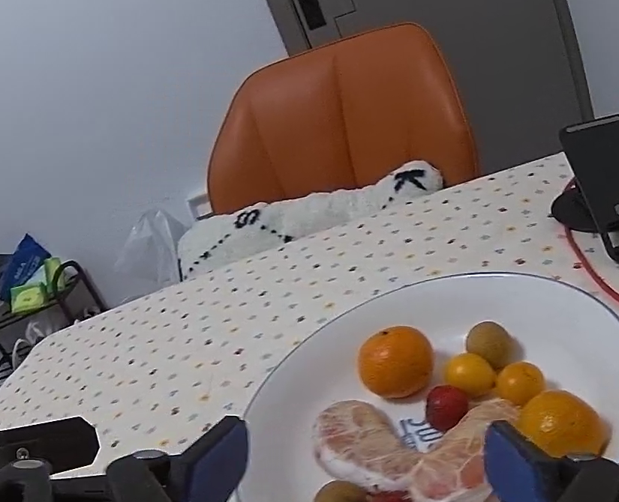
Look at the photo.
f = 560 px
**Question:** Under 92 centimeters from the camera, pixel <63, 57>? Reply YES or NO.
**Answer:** NO

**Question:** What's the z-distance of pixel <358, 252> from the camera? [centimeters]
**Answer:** 50.8 centimeters from the camera.

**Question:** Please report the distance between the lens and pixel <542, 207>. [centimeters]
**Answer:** Around 44.8 centimeters.

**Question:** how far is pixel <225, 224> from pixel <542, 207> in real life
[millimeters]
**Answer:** They're about 560 millimeters apart.

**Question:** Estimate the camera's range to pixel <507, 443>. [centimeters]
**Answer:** Around 10.7 centimeters.

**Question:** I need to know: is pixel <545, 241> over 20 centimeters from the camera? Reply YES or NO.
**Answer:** YES

